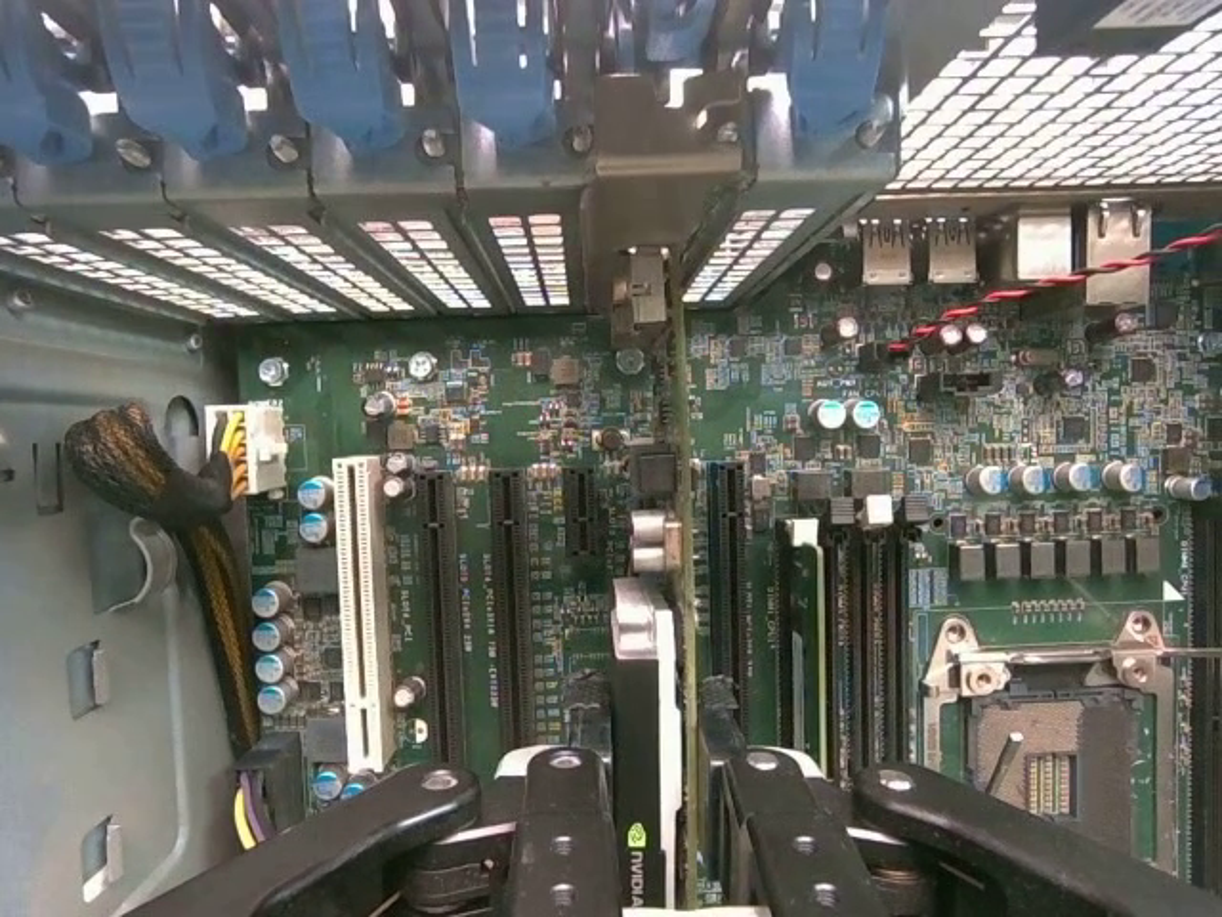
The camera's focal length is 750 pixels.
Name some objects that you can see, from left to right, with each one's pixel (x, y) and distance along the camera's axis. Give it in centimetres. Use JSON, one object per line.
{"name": "black cable bundle", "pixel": [117, 453], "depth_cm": 14.3}
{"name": "blue plastic clip", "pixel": [170, 69], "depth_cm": 8.8}
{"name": "silver capacitor", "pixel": [270, 637], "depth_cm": 20.7}
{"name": "silver capacitor", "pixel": [273, 598], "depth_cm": 20.8}
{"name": "blue plastic clip", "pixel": [342, 79], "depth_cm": 8.9}
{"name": "white expansion slot", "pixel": [358, 497], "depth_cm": 20.1}
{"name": "black expansion slot", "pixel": [445, 700], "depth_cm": 21.4}
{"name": "blue plastic clip", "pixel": [503, 75], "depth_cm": 9.2}
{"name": "black expansion slot", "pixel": [510, 589], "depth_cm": 21.4}
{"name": "black expansion slot", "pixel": [726, 520], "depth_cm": 21.1}
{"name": "blue plastic clip", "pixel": [829, 50], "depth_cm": 9.0}
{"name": "green computer motherboard", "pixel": [938, 560], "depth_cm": 21.8}
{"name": "silver capacitor", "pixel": [984, 480], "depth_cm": 21.3}
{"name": "silver capacitor", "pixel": [1024, 480], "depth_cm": 21.3}
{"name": "silver capacitor", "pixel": [1068, 476], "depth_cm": 21.2}
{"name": "silver capacitor", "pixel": [1119, 476], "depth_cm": 21.2}
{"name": "silver capacitor", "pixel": [1182, 488], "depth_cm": 21.7}

